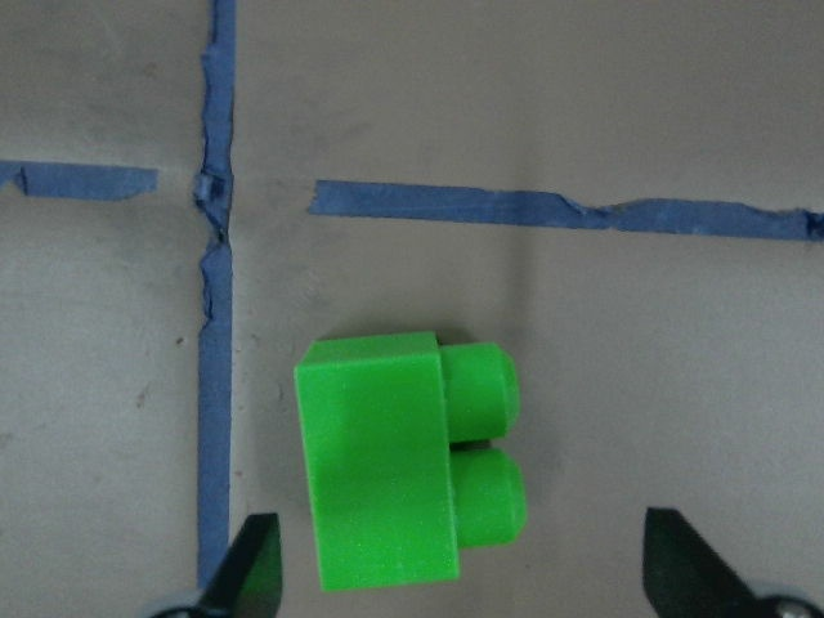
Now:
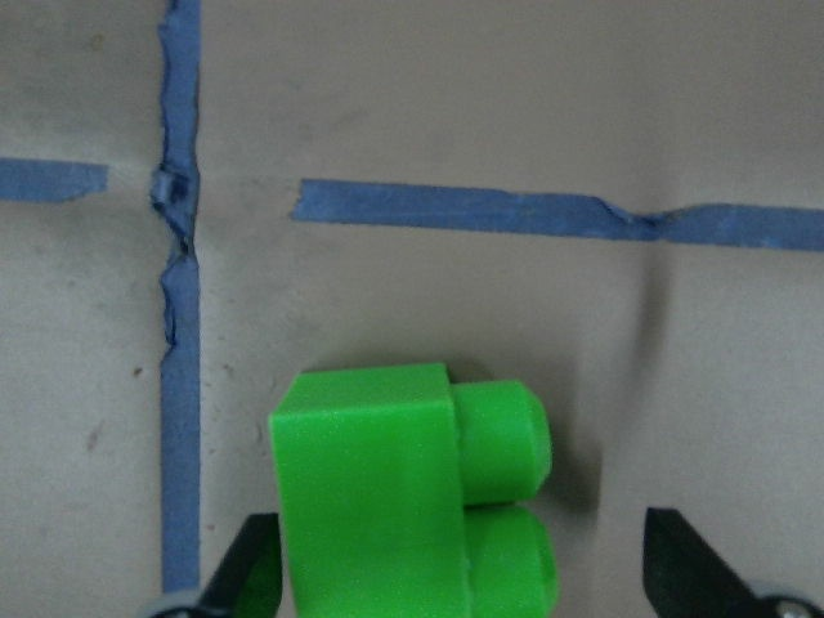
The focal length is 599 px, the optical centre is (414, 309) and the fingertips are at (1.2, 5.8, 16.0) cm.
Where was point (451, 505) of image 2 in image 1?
[438, 441]
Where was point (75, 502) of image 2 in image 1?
[124, 453]
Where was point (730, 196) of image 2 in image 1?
[666, 192]
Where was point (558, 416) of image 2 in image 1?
[527, 375]
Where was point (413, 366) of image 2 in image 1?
[409, 333]
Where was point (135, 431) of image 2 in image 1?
[177, 391]
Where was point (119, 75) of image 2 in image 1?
[168, 96]
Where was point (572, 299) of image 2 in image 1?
[538, 277]
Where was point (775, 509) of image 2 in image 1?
[709, 452]
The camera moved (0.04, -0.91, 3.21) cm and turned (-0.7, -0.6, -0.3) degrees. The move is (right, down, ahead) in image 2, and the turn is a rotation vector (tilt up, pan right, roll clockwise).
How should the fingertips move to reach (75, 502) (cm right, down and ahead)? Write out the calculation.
Match in image 1: (124, 453)
Lens distortion: small
Corrected for the turn = (124, 453) rotated by (0.7, 0.6, 0.3) degrees = (132, 443)
Shift in y = 443 - 502 = -59 px
Pixels from centre = 443 - 309 = 134 px
Depth = (focal length * move down - pixels from centre * move ahead) / shift = (599 * (-0.91) - 134 * 3.21) / (-59) = (-545.09 - 430.14) / (-59) = -975.23 / (-59) = 16.5 cm
Right of the camera = (x - centre x) * depth / focal length = (75 - 414) * 16.5 / 599 = -9.3 cm
Down from the camera = (y - centre y) * depth / focal length = (502 - 309) * 16.5 / 599 = 5.3 cm
Offset = (right, down, depth) - fingertips = (-9.3, 5.3, 16.5) - (1.2, 5.8, 16.0) = (-10.5, -0.5, 0.5) cm
Between the fingers? no
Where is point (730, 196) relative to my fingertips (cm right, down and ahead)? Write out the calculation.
Match in image 1: (666, 192)
Lens distortion: small
Corrected for the turn = (666, 192) rotated by (0.7, 0.6, 0.3) degrees = (675, 185)
Shift in x = 675 - 730 = -55 px
Pixels from centre = 675 - 414 = 261 px
Depth = (focal length * move right - pixels from centre * move ahead) / shift = (599 * 0.04 - 261 * 3.21) / (-55) = (23.96 - 837.81) / (-55) = -813.85 / (-55) = 14.8 cm
Right of the camera = (x - centre x) * depth / focal length = (730 - 414) * 14.8 / 599 = 7.8 cm
Down from the camera = (y - centre y) * depth / focal length = (196 - 309) * 14.8 / 599 = -2.8 cm
Offset = (right, down, depth) - fingertips = (7.8, -2.8, 14.8) - (1.2, 5.8, 16.0) = (6.6, -8.6, -1.2) cm
Between the fingers? no
